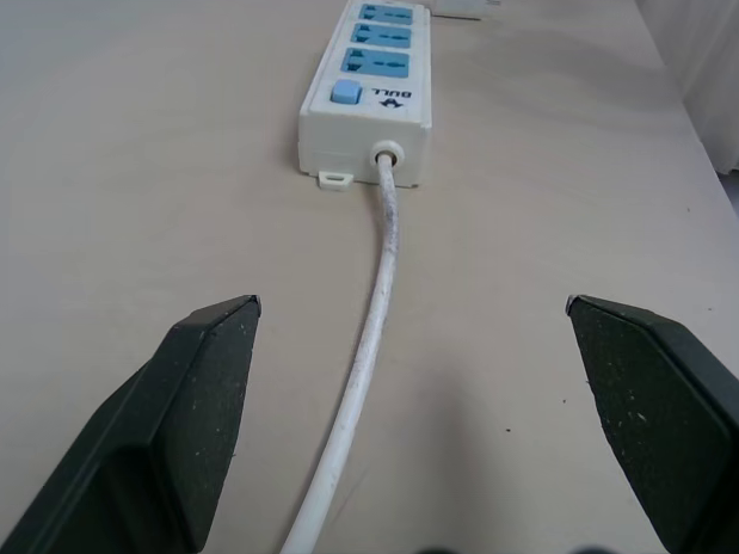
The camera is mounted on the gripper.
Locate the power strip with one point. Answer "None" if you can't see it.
(371, 92)
